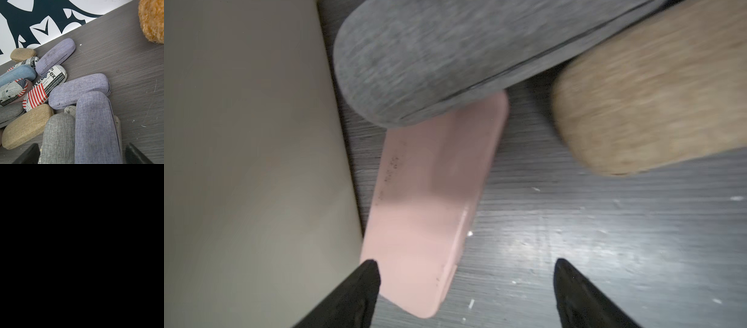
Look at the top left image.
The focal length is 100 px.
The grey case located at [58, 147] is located 7.9cm from the end effector's fingertips.
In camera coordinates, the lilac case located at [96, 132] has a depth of 14.7cm.
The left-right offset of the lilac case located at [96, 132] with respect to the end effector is 1.8cm right.
